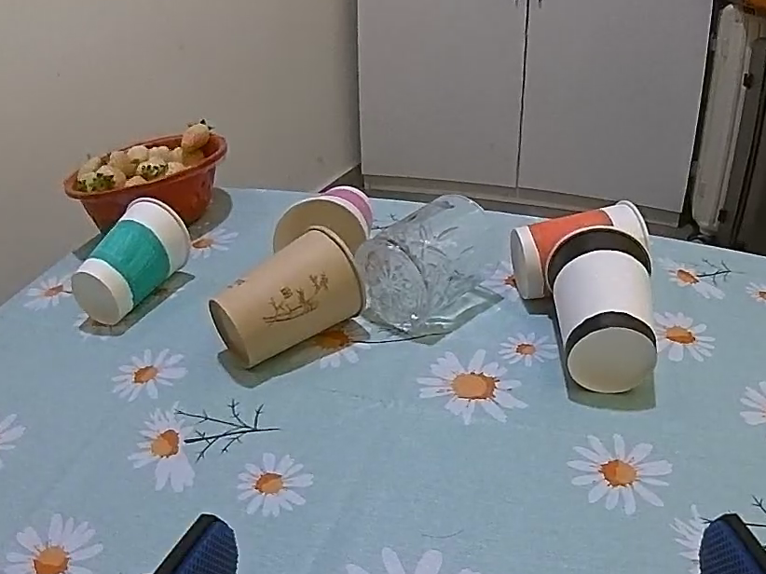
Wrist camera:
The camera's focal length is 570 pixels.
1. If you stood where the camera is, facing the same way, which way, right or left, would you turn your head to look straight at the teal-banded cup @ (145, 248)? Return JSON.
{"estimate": "left"}
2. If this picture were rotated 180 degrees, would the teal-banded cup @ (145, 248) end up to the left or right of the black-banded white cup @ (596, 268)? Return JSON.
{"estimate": "right"}
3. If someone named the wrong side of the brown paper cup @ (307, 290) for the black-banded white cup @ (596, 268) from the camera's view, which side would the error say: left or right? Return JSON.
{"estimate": "left"}
